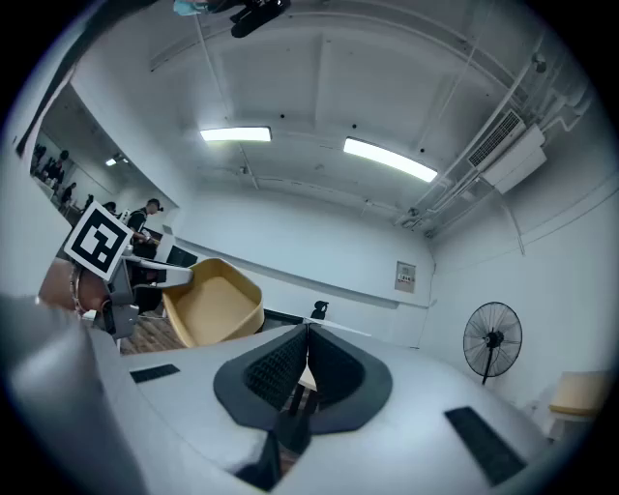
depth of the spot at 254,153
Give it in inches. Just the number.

96.1

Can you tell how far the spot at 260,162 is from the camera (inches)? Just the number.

104.3

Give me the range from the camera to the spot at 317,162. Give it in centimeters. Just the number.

238.3

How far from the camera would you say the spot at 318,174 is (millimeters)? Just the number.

2631

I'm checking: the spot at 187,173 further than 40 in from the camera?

yes

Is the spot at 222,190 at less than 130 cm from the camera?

no

